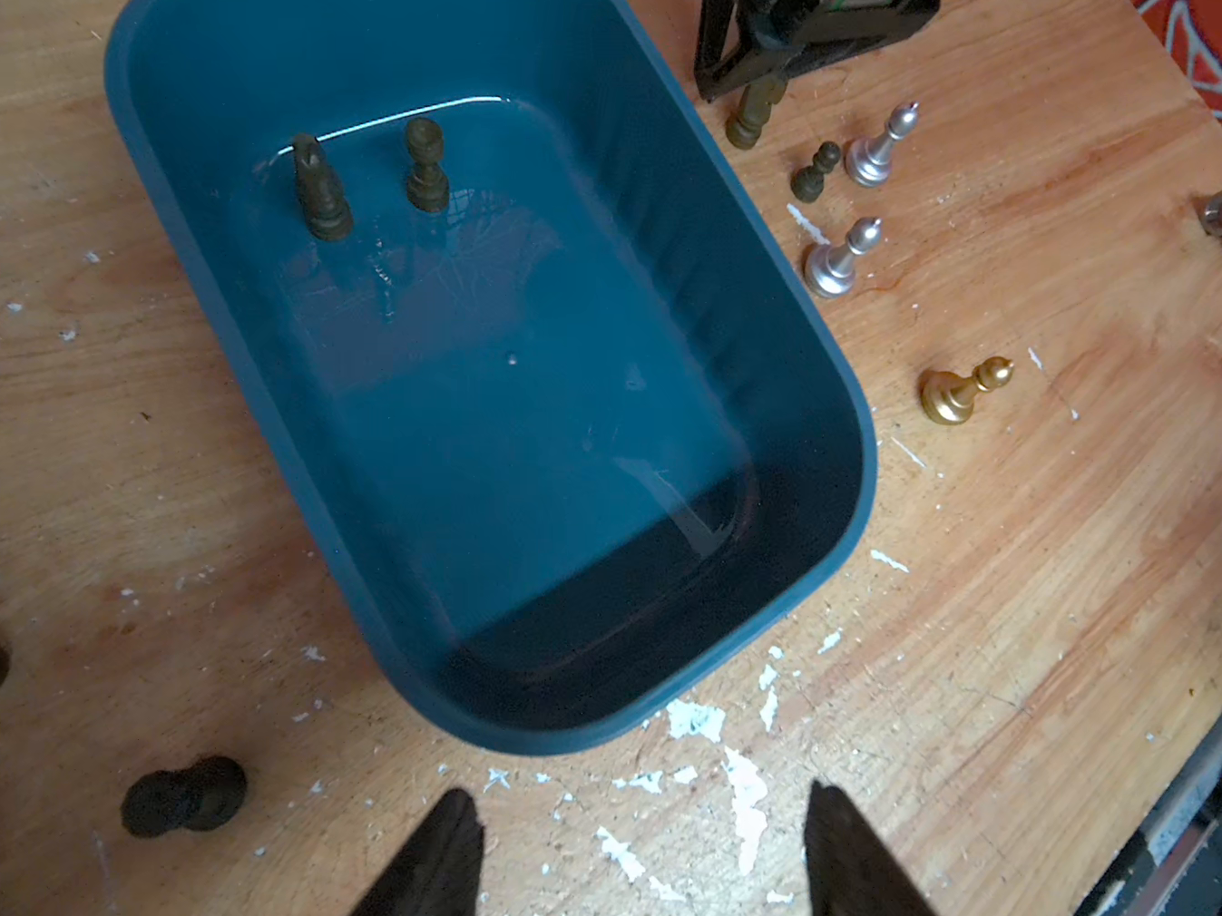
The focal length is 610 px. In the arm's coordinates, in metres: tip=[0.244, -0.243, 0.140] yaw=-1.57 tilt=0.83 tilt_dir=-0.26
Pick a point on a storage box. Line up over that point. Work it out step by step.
Storage box: pixel (780, 340)
Going straight down, the gripper lands at: (536, 750)
Gap right in the picture ≈ 0.073 m
Gap up in the picture ≈ 0.127 m
Picture right, in the arm's axes = (cos(yaw), sin(yaw)) = (cos(-1.57), sin(-1.57)) = (0.001, -1.000)
Picture up, in the arm's axes = (-sin(yaw), cos(yaw)) = (1.000, 0.001)
Move = gap right · picture right + gap up · picture up = 0.073 · (0.001, -1.000) + 0.127 · (1.000, 0.001) = (0.127, -0.073) m
New position = tip + move = (0.244, -0.243) + (0.127, -0.073) = (0.371, -0.316) m
Distance to move = √(0.127² + (-0.073)²) = 0.146 m
Already lined up (within 0.02 m)? 0.146 ≥ 0.02, so no
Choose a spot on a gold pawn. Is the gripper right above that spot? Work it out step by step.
Gold pawn: pixel (964, 390)
Going straight down, the gripper lands at: (536, 750)
Gap right in the picture ≈ 0.185 m
Gap up in the picture ≈ 0.138 m
Picture right, in the arm's axes = (cos(yaw), sin(yaw)) = (cos(-1.57), sin(-1.57)) = (0.001, -1.000)
Picture up, in the arm's axes = (-sin(yaw), cos(yaw)) = (1.000, 0.001)
Move = gap right · picture right + gap up · picture up = 0.185 · (0.001, -1.000) + 0.138 · (1.000, 0.001) = (0.138, -0.185) m
New position = tip + move = (0.244, -0.243) + (0.138, -0.185) = (0.382, -0.428) m
Distance to move = √(0.138² + (-0.185)²) = 0.231 m
Lined up (within 0.02 m)? 0.231 ≥ 0.02, so no
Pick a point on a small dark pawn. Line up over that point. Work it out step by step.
Small dark pawn: pixel (815, 171)
Going straight down, the gripper lands at: (536, 750)
Gap right in the picture ≈ 0.119 m
Gap up in the picture ≈ 0.238 m
Picture right, in the arm's axes = (cos(yaw), sin(yaw)) = (cos(-1.57), sin(-1.57)) = (0.001, -1.000)
Picture up, in the arm's axes = (-sin(yaw), cos(yaw)) = (1.000, 0.001)
Move = gap right · picture right + gap up · picture up = 0.119 · (0.001, -1.000) + 0.238 · (1.000, 0.001) = (0.238, -0.119) m
New position = tip + move = (0.244, -0.243) + (0.238, -0.119) = (0.482, -0.362) m
Distance to move = √(0.238² + (-0.119)²) = 0.266 m
Already lined up (within 0.02 m)? 0.266 ≥ 0.02, so no
